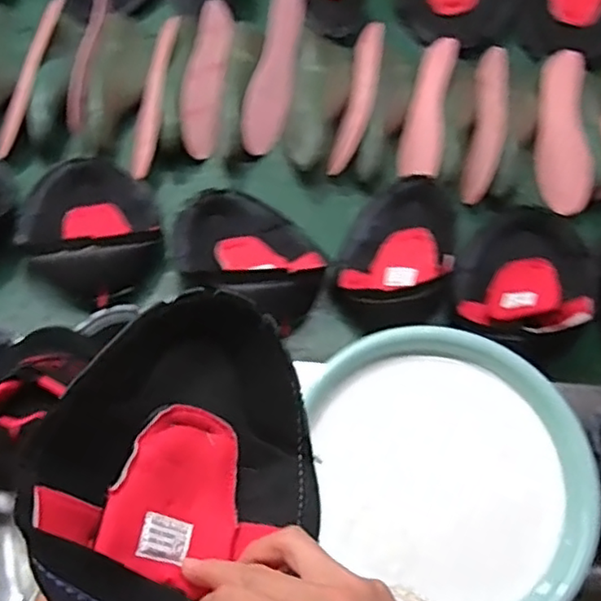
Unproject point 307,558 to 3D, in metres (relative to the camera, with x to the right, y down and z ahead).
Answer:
(0.003, 0.135, 0.319)

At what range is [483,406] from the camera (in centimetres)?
67.7

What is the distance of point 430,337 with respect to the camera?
681 millimetres

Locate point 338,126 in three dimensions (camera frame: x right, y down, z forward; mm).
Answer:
(51, -241, 905)

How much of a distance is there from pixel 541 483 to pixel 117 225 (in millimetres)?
573

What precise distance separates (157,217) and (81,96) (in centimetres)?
18.0

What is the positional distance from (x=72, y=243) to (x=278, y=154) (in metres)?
0.313

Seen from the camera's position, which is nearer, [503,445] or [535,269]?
[503,445]

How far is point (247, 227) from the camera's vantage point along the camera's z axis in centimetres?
83.1

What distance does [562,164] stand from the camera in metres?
0.873

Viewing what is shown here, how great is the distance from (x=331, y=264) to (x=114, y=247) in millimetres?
269

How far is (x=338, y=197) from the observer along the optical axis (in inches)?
34.46

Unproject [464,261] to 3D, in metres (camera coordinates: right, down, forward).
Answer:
(0.218, -0.050, 0.859)

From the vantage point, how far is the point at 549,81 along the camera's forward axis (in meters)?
0.898

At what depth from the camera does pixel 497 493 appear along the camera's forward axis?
0.665 metres

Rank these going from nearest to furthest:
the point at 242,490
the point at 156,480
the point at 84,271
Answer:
1. the point at 156,480
2. the point at 242,490
3. the point at 84,271

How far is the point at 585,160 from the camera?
0.851 m

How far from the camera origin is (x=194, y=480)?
361 mm

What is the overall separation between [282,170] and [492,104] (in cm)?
29.6

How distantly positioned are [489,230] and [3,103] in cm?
69.0

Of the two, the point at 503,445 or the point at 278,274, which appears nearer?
the point at 503,445

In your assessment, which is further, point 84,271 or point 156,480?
point 84,271

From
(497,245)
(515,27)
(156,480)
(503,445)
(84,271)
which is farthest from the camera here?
(515,27)
